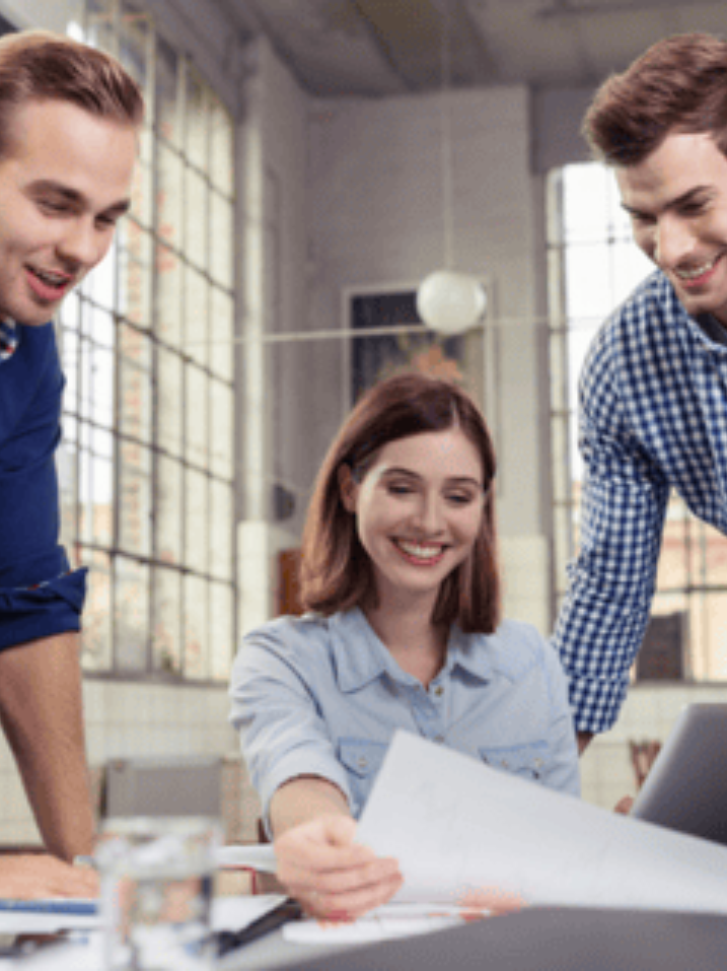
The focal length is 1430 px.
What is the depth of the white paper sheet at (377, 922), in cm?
84.8
